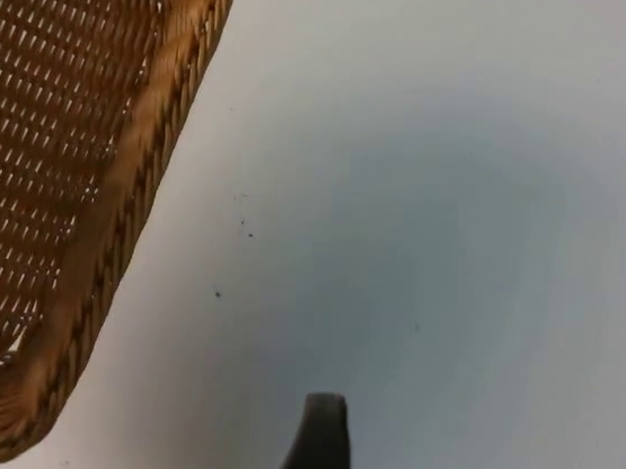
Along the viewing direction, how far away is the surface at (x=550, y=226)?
19.9 inches.
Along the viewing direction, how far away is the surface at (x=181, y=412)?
17.4 inches.
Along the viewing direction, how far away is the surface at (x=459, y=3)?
22.3 inches.
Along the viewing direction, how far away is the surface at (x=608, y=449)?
17.8 inches.
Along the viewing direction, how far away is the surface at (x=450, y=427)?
17.7 inches.
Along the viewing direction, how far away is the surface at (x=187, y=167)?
19.7 inches.
